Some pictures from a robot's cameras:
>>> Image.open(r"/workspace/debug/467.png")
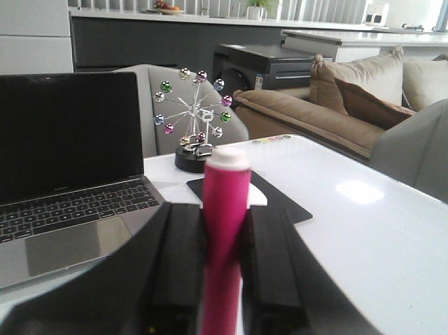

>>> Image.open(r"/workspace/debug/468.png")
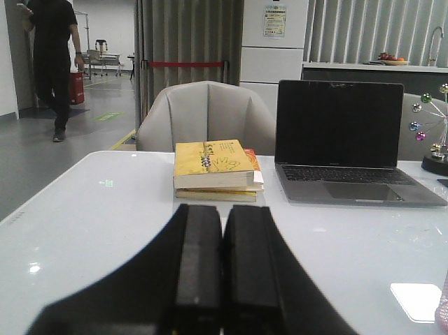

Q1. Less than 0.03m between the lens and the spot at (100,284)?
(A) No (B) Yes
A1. (A)

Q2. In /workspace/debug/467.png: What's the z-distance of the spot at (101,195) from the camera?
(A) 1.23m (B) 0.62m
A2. (B)

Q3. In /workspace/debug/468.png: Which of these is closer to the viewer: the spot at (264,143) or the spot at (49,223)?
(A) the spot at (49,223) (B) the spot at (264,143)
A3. (A)

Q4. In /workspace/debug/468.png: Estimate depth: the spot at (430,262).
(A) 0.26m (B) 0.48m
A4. (B)

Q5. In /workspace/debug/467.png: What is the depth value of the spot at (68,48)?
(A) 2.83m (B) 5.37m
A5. (A)

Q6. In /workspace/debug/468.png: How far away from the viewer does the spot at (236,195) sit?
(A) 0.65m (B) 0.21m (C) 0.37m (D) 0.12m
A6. (A)

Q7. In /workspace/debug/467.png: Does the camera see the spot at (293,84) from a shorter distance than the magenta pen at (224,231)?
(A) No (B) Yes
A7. (A)

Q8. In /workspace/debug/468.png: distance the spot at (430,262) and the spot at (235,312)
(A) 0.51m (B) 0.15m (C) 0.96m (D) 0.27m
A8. (A)

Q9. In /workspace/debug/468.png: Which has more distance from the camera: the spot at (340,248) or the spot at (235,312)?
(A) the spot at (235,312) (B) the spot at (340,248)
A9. (B)

